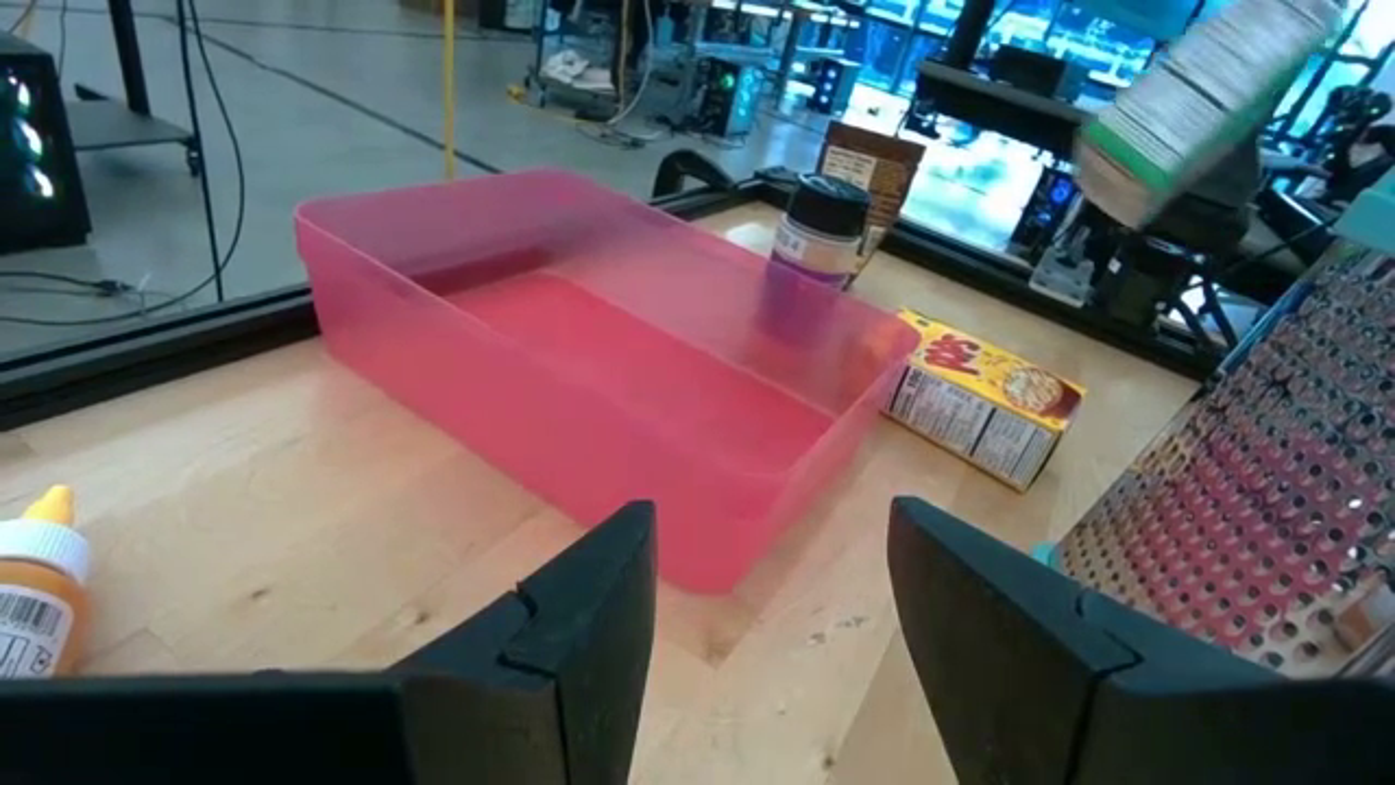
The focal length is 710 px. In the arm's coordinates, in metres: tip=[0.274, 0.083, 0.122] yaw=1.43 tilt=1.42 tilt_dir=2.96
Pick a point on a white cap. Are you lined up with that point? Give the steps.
White cap: at (46, 544)
Going straight down, the gripper lands: below the image
Gap right in the image ≈ -0.167 m
Gap up in the image ≈ 0.057 m
Image right, in the arm's axes = (cos(yaw), sin(yaw)) = (cos(1.43), sin(1.43)) = (0.140, 0.990)
Image up, in the arm's axes = (-sin(yaw), cos(yaw)) = (-0.990, 0.140)
Move = gap right * image right + gap up * image up = -0.167 * (0.140, 0.990) + 0.057 * (-0.990, 0.140) = (-0.080, -0.157) m
Target = tip + move = (0.274, 0.083) + (-0.080, -0.157) = (0.194, -0.074) m
Length of the move = sqrt((-0.080)^2 + (-0.157)^2) = 0.176 m
Lined up (within 0.02 m)? 0.176 >= 0.02, so no
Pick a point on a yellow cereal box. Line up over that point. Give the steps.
Yellow cereal box: at (981, 402)
Going straight down, the gripper lands: below the image
Gap right in the image ≈ 0.159 m
Gap up in the image ≈ 0.239 m
Image right, in the arm's axes = (cos(yaw), sin(yaw)) = (cos(1.43), sin(1.43)) = (0.140, 0.990)
Image up, in the arm's axes = (-sin(yaw), cos(yaw)) = (-0.990, 0.140)
Move = gap right * image right + gap up * image up = 0.159 * (0.140, 0.990) + 0.239 * (-0.990, 0.140) = (-0.214, 0.191) m
Target = tip + move = (0.274, 0.083) + (-0.214, 0.191) = (0.060, 0.274) m
Length of the move = sqrt((-0.214)^2 + 0.191^2) = 0.287 m
Lined up already (within 0.02 m)? 0.287 >= 0.02, so no
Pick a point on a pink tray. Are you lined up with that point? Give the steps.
Pink tray: at (569, 325)
Going straight down, the gripper lands: below the image
Gap right in the image ≈ -0.065 m
Gap up in the image ≈ 0.300 m
Image right, in the arm's axes = (cos(yaw), sin(yaw)) = (cos(1.43), sin(1.43)) = (0.140, 0.990)
Image up, in the arm's axes = (-sin(yaw), cos(yaw)) = (-0.990, 0.140)
Move = gap right * image right + gap up * image up = -0.065 * (0.140, 0.990) + 0.300 * (-0.990, 0.140) = (-0.306, -0.022) m
Target = tip + move = (0.274, 0.083) + (-0.306, -0.022) = (-0.032, 0.061) m
Length of the move = sqrt((-0.306)^2 + (-0.022)^2) = 0.307 m
Lined up (within 0.02 m)? 0.307 >= 0.02, so no
